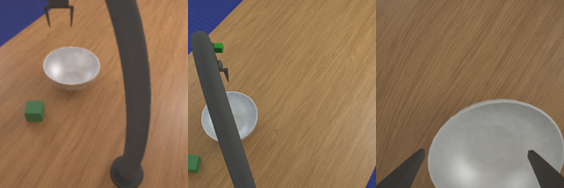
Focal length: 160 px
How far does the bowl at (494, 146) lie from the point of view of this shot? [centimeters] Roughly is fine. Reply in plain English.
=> The estimated depth of the bowl at (494, 146) from the camera is 28 cm.
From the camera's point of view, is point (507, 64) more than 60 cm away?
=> no
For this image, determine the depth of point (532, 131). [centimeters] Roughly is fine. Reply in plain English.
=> The camera is separated from point (532, 131) by 26 cm.
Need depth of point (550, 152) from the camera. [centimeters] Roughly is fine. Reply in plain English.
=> The camera sees point (550, 152) at a depth of 24 cm.
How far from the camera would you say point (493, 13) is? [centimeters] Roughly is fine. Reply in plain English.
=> Point (493, 13) appears at a camera distance of 25 cm.
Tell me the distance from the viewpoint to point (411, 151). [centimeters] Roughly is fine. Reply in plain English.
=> In this image, the depth of point (411, 151) is roughly 30 cm.
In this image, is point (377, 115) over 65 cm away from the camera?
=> no
